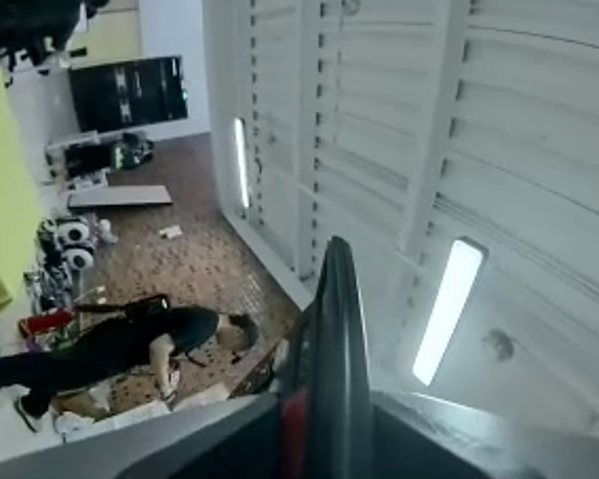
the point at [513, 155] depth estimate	154 cm
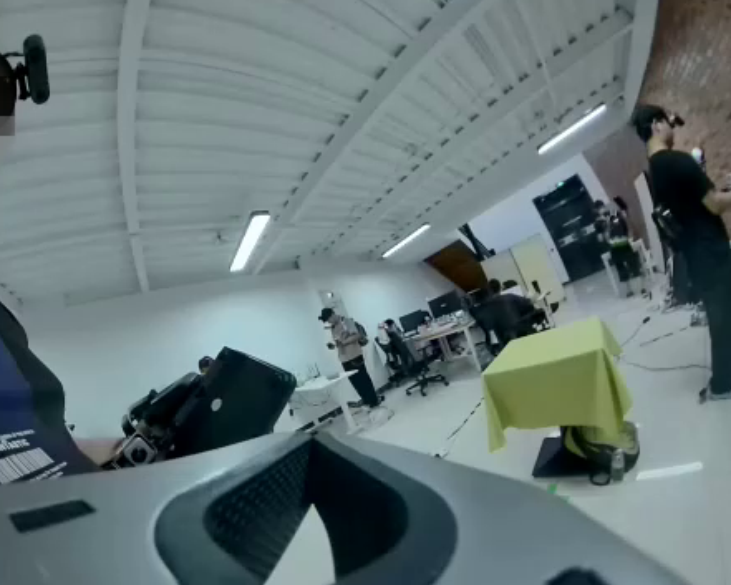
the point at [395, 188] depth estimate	361 cm
